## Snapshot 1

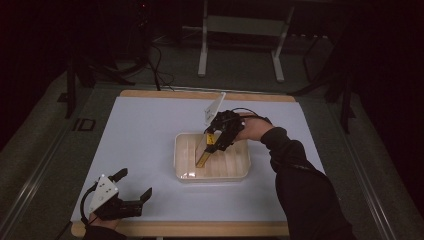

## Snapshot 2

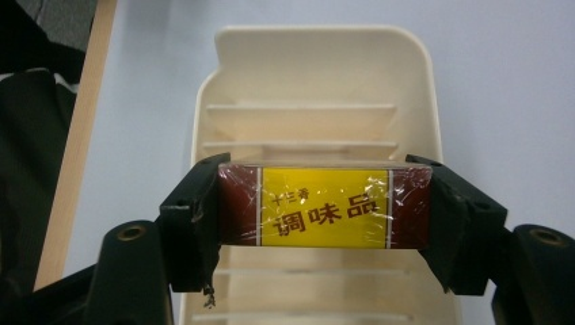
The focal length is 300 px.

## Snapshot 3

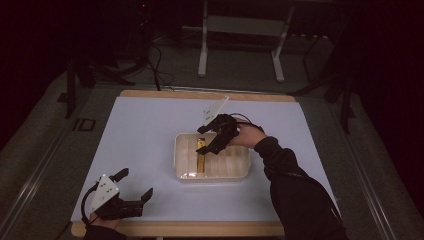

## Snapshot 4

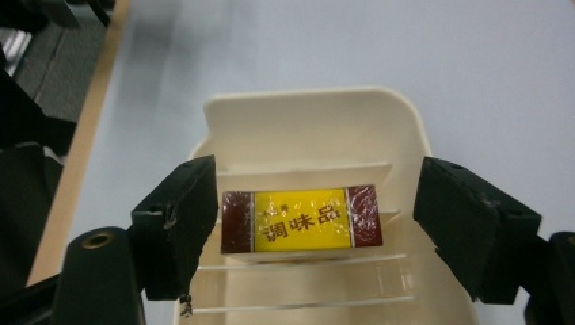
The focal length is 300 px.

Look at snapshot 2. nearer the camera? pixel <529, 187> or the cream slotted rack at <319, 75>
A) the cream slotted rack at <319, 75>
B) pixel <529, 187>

A)

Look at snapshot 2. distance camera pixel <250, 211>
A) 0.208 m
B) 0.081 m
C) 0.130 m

B)

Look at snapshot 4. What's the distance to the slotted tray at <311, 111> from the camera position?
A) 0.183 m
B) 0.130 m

A)

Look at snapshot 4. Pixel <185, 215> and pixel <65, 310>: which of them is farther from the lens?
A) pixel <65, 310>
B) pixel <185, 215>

B)

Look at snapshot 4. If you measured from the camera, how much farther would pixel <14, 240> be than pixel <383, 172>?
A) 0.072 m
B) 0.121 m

A)

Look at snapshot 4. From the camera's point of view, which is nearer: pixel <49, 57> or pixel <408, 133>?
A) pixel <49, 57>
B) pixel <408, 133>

B)

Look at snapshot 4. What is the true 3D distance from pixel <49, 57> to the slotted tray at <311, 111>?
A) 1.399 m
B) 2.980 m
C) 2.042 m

A)

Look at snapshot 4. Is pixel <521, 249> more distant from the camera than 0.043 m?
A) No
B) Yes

B)

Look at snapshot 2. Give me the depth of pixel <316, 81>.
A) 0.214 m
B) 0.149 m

A)

